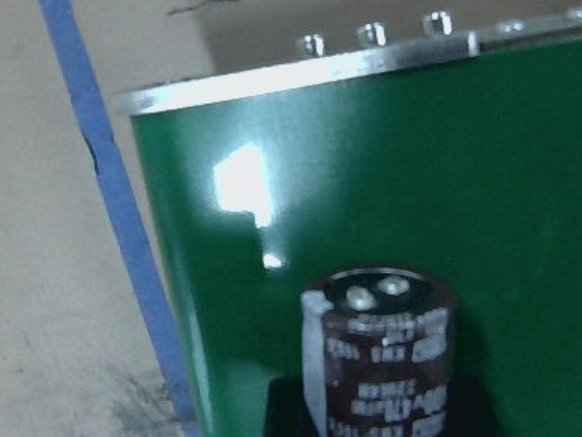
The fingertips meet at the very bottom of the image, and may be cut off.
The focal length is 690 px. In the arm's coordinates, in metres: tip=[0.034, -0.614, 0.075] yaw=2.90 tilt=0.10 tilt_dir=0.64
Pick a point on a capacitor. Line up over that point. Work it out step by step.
Capacitor: pixel (377, 323)
Where the gripper would land: (372, 421)
Offset right in the picture ~ 0.000 m
Offset up in the picture ~ 0.036 m
Picture right, in the arm's axes = (cos(yaw), sin(yaw)) = (cos(2.90), sin(2.90)) = (-0.971, 0.239)
Picture up, in the arm's axes = (-sin(yaw), cos(yaw)) = (-0.239, -0.971)
Move = offset right * picture right + offset up * picture up = 0.000 * (-0.971, 0.239) + 0.036 * (-0.239, -0.971) = (-0.009, -0.035) m
Target = tip + move = (0.034, -0.614) + (-0.009, -0.035) = (0.025, -0.649) m
Distance to move = sqrt((-0.009)**2 + (-0.035)**2) = 0.036 m
Lined up before the move (within 0.02 m)? 0.036 >= 0.02, so no
